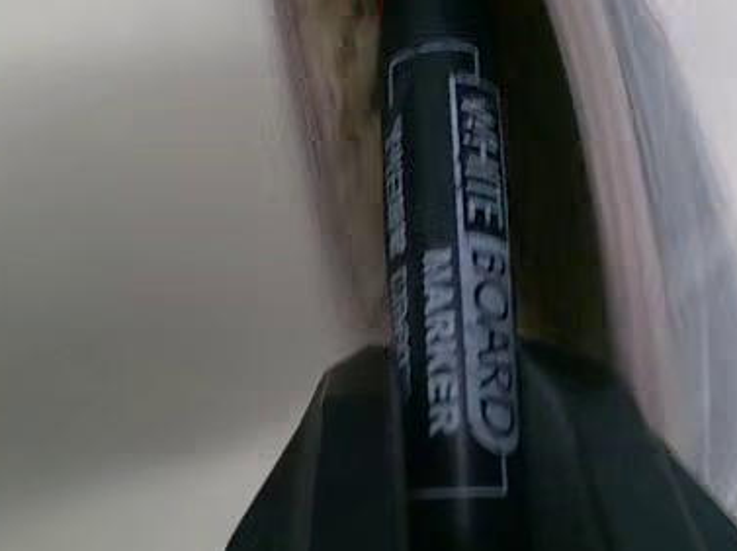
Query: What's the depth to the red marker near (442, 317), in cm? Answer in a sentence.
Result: The distance between the lens and the red marker near (442, 317) is 8.9 cm.
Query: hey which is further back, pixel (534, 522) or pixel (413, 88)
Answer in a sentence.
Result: Between pixel (534, 522) and pixel (413, 88), the greater distance from the camera belongs to pixel (413, 88).
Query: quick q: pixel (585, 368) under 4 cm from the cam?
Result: Nope
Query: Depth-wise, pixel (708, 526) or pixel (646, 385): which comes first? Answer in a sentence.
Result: Between pixel (646, 385) and pixel (708, 526), the nearer to the camera turns out to be pixel (708, 526).
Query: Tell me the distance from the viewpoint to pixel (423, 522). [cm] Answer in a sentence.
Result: The z-distance from the camera to pixel (423, 522) is 8.1 cm.
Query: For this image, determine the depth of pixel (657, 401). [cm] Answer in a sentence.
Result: Judging by eye, pixel (657, 401) is 8.7 cm from the camera.
